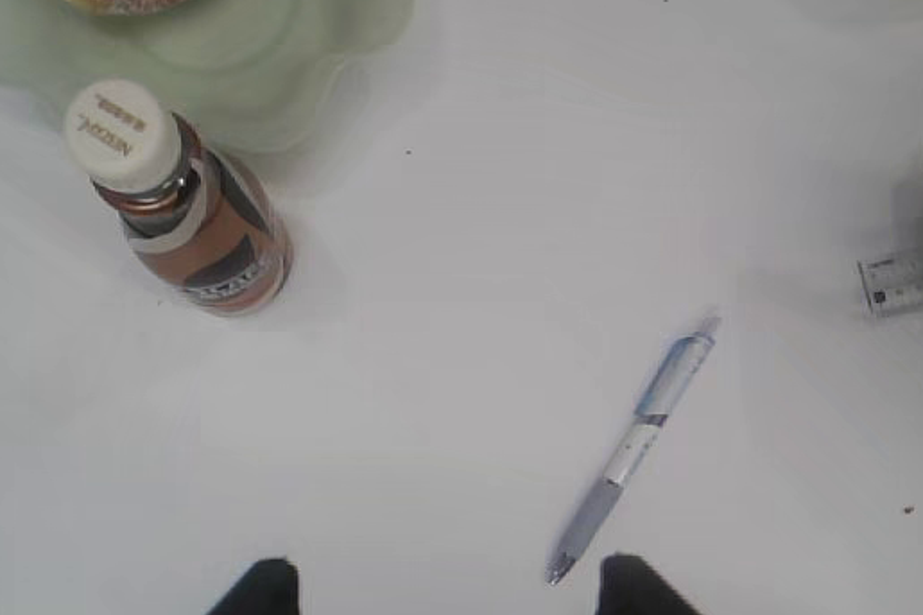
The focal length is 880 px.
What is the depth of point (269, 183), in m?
0.44
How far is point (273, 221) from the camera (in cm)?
37.5
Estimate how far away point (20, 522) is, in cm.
42.1
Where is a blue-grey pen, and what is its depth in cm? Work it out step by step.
Pixel: (687, 354)
Endpoints: (548, 579), (711, 315)
Apparent span = √((711 − 548)² + (579 − 315)²) = 310 px
True span ≈ 14.9 cm
Depth = focal length × true span ÷ apparent span = 880 × 14.9 ÷ 310 = 42.3 cm
